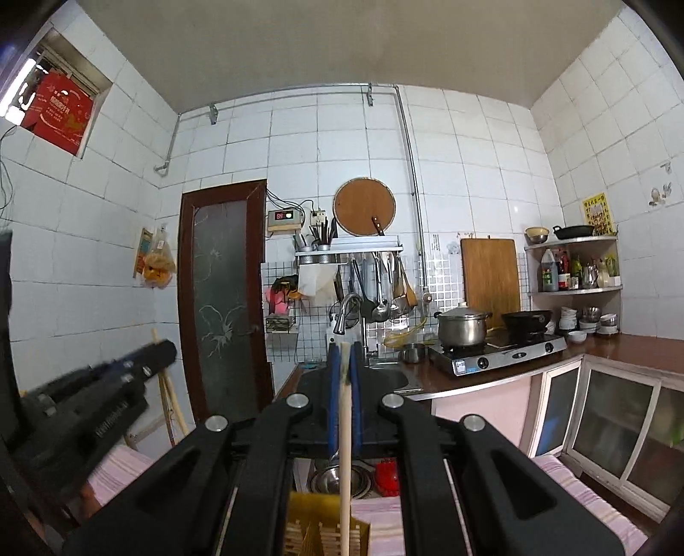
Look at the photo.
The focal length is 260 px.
What depth would a depth sensor at the camera report for the spot at pixel (x=149, y=452) (centimetres)? -> Somewhere near 109.5 cm.
Next: the spot at pixel (x=508, y=433) or the spot at pixel (x=326, y=61), which is closer to the camera? -> It looks like the spot at pixel (x=508, y=433) is nearer.
Give the 3D distance separating the spot at pixel (x=181, y=375) and the spot at pixel (x=413, y=378). Answer in centimetres. -> Roughly 150.6 cm in a straight line.
At what distance from the camera does the spot at pixel (x=272, y=418) appear (centimetres)? -> Depth: 6.6 cm.
